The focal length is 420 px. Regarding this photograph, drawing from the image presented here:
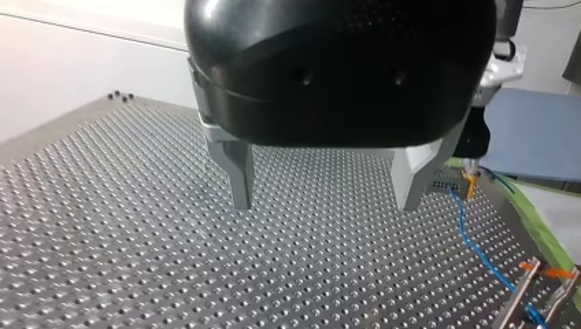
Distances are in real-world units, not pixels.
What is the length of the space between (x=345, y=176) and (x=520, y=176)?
1.396 ft

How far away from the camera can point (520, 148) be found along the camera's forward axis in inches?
38.32

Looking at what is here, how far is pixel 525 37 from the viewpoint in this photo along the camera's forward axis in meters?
1.336

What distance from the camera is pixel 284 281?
442 mm

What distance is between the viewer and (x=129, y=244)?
0.451 meters

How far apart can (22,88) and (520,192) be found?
1544mm

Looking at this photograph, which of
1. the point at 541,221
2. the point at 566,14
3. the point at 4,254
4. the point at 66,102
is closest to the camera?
the point at 4,254

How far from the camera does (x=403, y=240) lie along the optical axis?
1.855 feet

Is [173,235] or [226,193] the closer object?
[173,235]

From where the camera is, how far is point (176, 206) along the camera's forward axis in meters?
0.536

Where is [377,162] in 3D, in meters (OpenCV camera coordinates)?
(0.161, -0.029, 0.812)

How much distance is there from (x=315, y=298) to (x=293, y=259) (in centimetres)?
6.1

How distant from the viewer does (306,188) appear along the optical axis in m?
0.652

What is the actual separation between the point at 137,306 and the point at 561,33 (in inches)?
58.32

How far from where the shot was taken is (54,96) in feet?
4.699

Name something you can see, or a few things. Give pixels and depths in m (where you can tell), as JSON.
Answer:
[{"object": "forked clip post", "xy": [517, 299], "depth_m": 0.258}, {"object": "blue cable", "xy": [481, 255]}]

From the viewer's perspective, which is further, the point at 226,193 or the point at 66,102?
the point at 66,102

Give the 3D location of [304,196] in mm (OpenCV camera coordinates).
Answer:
(15, 29, 626)
